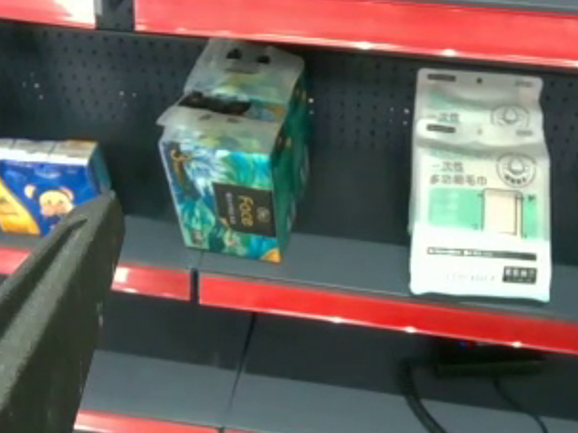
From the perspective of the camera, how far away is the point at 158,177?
941 millimetres

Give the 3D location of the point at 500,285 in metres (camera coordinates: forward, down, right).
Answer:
(0.743, 0.086, 0.262)

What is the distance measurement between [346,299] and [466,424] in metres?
0.437

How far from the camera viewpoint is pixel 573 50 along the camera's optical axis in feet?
1.589

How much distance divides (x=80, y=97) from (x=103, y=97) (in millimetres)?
39

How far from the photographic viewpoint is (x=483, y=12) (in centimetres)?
48.8

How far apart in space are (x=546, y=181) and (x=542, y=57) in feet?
1.063

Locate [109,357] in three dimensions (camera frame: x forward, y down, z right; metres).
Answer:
(1.130, 0.260, -0.325)

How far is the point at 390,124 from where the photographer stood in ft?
3.078

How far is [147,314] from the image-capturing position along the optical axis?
1194mm

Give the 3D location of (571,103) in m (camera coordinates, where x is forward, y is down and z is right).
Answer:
(0.857, -0.159, 0.400)

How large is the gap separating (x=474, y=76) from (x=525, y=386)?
0.572 metres

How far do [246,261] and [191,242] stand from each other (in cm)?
7.7

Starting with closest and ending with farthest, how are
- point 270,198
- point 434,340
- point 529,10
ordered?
point 529,10 → point 270,198 → point 434,340

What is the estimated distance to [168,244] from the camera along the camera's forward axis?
843mm

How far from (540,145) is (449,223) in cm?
17.1

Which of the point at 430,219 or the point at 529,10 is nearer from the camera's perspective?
the point at 529,10

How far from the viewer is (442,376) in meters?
1.095

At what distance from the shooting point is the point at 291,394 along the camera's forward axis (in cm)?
107.5

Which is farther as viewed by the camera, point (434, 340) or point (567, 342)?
point (434, 340)

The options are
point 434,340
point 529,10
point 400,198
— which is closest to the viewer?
point 529,10

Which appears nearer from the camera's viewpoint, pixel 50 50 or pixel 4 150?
pixel 4 150

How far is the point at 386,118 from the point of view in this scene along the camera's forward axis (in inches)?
36.80
